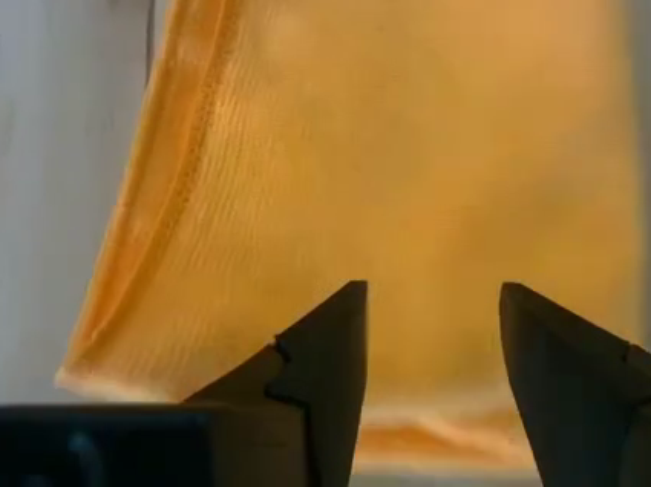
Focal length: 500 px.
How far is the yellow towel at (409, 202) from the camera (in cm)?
16.2
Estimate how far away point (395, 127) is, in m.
0.166
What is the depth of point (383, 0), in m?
0.176
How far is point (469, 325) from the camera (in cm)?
15.4
